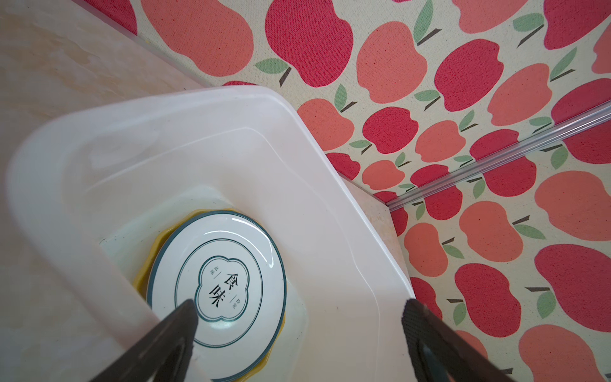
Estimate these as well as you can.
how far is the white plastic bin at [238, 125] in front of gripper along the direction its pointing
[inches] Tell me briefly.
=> Still 7.0 in.
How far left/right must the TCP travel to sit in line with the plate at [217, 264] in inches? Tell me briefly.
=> Best guess: 4.2 in to the left.
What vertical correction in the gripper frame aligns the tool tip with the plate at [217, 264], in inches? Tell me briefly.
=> Move the gripper 4.6 in down.
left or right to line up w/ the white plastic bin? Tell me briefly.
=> Left, as far as I can tell.
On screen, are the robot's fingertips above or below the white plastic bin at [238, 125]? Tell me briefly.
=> The robot's fingertips appear below the white plastic bin at [238, 125] in the image.
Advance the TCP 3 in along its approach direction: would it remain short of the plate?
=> yep
